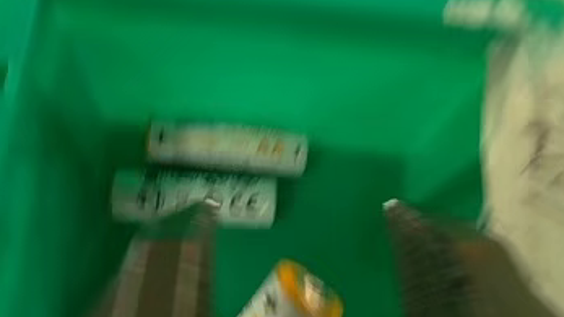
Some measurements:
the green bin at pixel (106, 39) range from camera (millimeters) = 158
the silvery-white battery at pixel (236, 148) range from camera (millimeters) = 201
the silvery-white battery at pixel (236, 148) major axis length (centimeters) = 5
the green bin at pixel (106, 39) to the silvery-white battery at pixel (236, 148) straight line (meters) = 0.06
